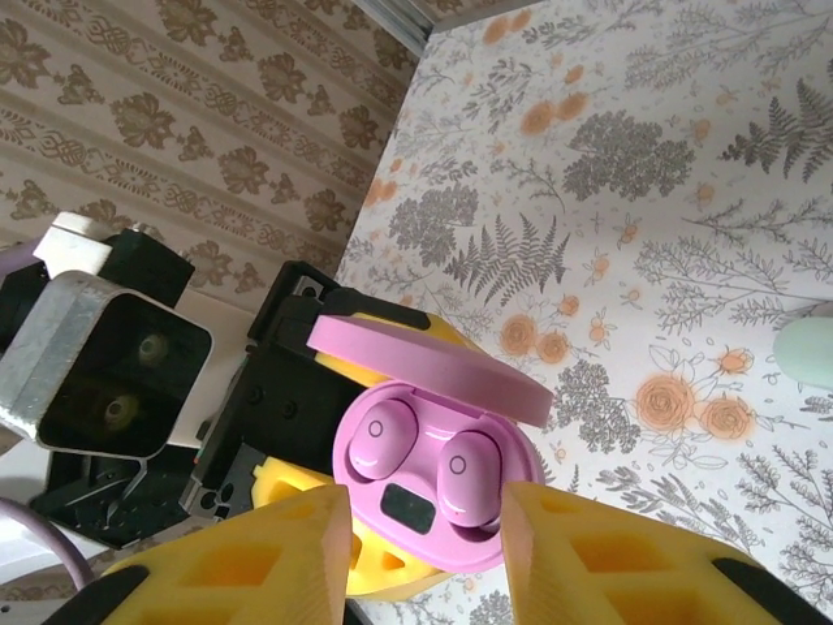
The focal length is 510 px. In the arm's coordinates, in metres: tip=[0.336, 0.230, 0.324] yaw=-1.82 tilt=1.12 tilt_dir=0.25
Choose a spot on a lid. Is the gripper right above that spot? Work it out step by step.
Lid: at (430, 358)
Going straight down, the gripper lands at: (805, 545)
Gap right in the image ≈ 0.007 m (as if seen from straight overhead; perspective puts the point's pixel left of the landing spot)
Gap up in the image ≈ 0.025 m
Image right, in the arm's axes = (cos(yaw), sin(yaw)) = (cos(-1.82), sin(-1.82)) = (-0.247, -0.969)
Image up, in the arm's axes = (-sin(yaw), cos(yaw)) = (0.969, -0.247)
Move = gap right × image right + gap up × image up = 0.007 × (-0.247, -0.969) + 0.025 × (0.969, -0.247) = (0.022, -0.013) m
Goal = tip + move = (0.336, 0.230) + (0.022, -0.013) = (0.358, 0.217) m
Length of the move = √(0.022² + (-0.013)²) = 0.026 m
Lined up (within 0.02 m)? 0.026 ≥ 0.02, so no
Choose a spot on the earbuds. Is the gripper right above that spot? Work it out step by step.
Earbuds: at (385, 436)
Going straight down, the gripper lands at: (805, 545)
Gap right in the image ≈ -0.029 m
Gap up in the image ≈ 0.020 m
Image right, in the arm's axes = (cos(yaw), sin(yaw)) = (cos(-1.82), sin(-1.82)) = (-0.247, -0.969)
Image up, in the arm's axes = (-sin(yaw), cos(yaw)) = (0.969, -0.247)
Move = gap right × image right + gap up × image up = -0.029 × (-0.247, -0.969) + 0.020 × (0.969, -0.247) = (0.027, 0.023) m
Goal = tip + move = (0.336, 0.230) + (0.027, 0.023) = (0.363, 0.253) m
Length of the move = √(0.027² + 0.023²) = 0.035 m
Lined up (within 0.02 m)? 0.035 ≥ 0.02, so no
